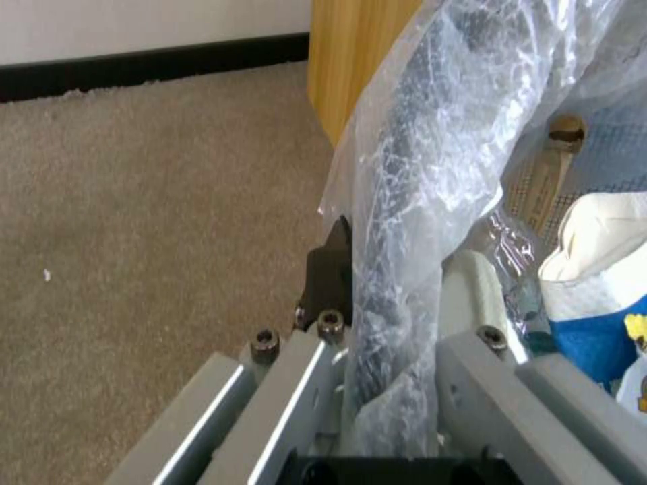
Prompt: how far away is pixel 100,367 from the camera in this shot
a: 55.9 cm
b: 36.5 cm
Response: b: 36.5 cm

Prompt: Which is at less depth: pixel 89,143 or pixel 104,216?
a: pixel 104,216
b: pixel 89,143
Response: a: pixel 104,216

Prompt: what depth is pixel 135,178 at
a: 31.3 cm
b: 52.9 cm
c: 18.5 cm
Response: b: 52.9 cm

